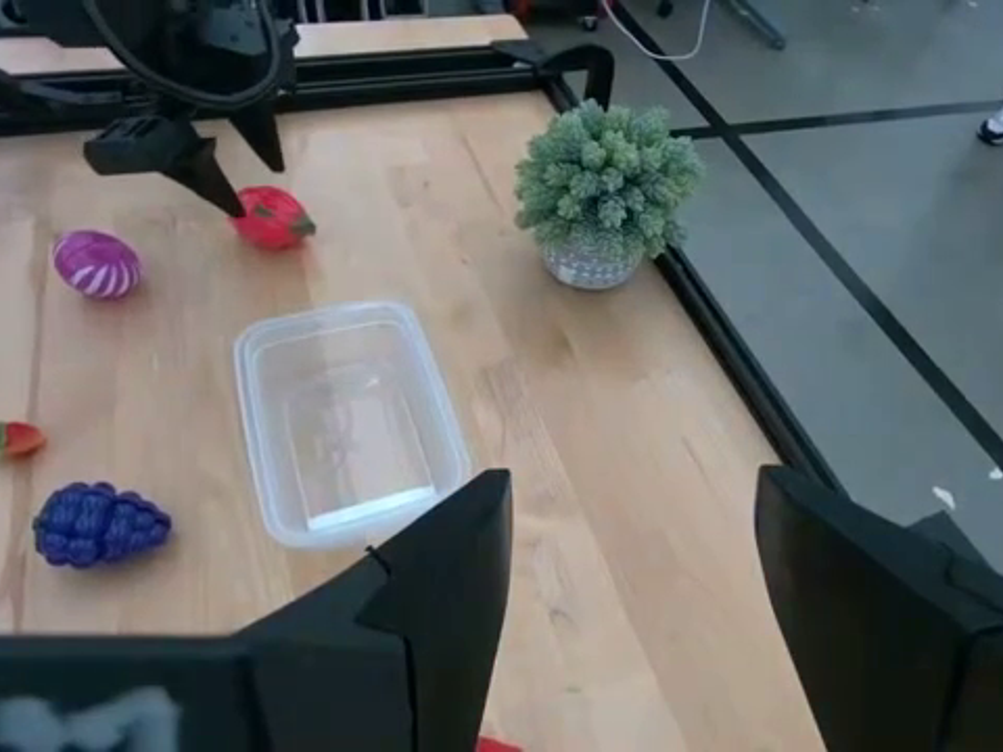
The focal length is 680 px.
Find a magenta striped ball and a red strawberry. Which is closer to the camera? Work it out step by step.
Magenta striped ball: at (97, 264), depth ≈ 48.9 cm
Red strawberry: at (274, 226), depth ≈ 54.5 cm
Comparison: 48.9 < 54.5
Closer: magenta striped ball
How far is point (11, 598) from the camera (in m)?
0.378
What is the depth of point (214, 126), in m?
0.667
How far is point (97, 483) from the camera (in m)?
0.391
